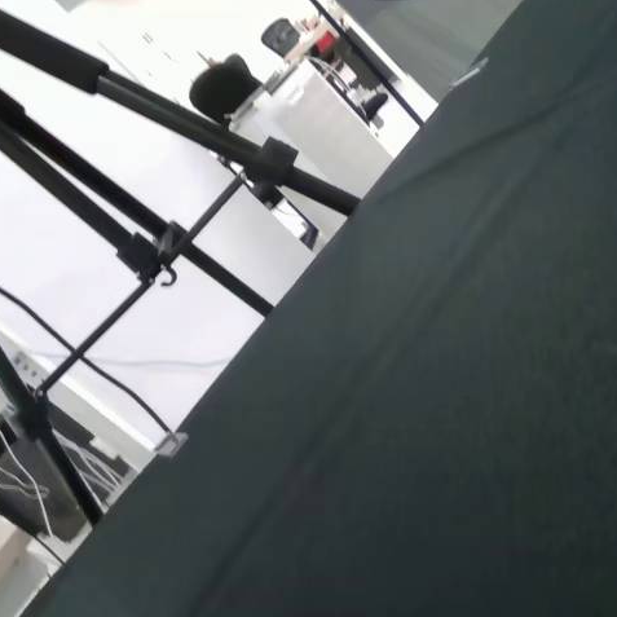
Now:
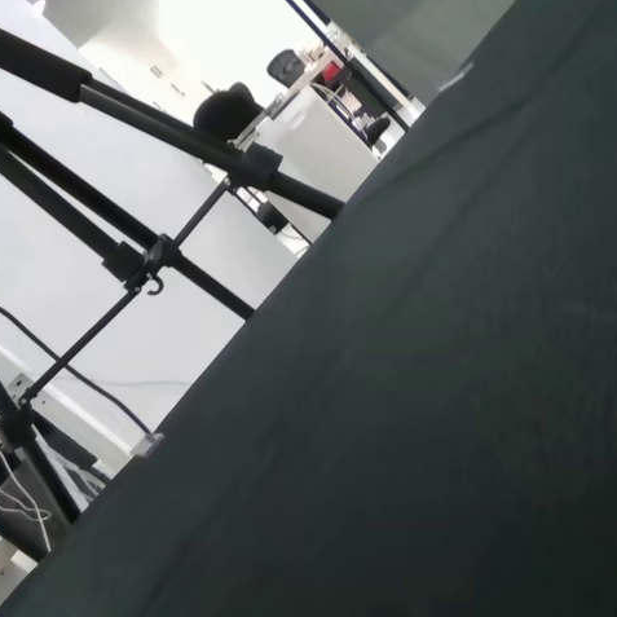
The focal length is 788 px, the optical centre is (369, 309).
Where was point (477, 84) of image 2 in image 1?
[494, 84]
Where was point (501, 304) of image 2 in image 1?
[539, 335]
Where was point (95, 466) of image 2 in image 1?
[92, 443]
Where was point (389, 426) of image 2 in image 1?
[431, 454]
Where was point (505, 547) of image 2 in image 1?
[564, 598]
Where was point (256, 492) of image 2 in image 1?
[294, 509]
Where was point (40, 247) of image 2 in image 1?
[39, 225]
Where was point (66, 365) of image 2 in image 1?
[80, 357]
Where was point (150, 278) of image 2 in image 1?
[164, 269]
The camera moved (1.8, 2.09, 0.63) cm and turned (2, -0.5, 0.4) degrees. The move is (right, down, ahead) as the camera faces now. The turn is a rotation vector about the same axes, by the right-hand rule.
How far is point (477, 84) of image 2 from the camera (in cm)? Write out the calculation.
Match in image 1: (494, 84)
Lens distortion: small
Without the rotation = (494, 84) rotated by (-2, 0.5, -0.4) degrees = (498, 112)
Disparity in y = 112 − 84 = 28 px
Pixels from centre = 112 − 309 = -197 px
Depth = (focal length × move down − pixels from centre × move ahead) ÷ disparity = (788 × 2.09 − (-197) × 0.63) ÷ 28 = (1646.92 − (-124.11)) ÷ 28 = 1771.03 ÷ 28 = 63.3 cm
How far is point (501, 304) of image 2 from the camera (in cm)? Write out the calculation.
Match in image 1: (539, 335)
Lens distortion: small
Without the rotation = (539, 335) rotated by (-2, 0.5, -0.4) degrees = (547, 361)
Disparity in y = 361 − 304 = 57 px
Pixels from centre = 361 − 309 = 52 px
Depth = (focal length × move down − pixels from centre × move ahead) ÷ disparity = (788 × 2.09 − 52 × 0.63) ÷ 57 = (1646.92 − 32.76) ÷ 57 = 1614.16 ÷ 57 = 28.3 cm
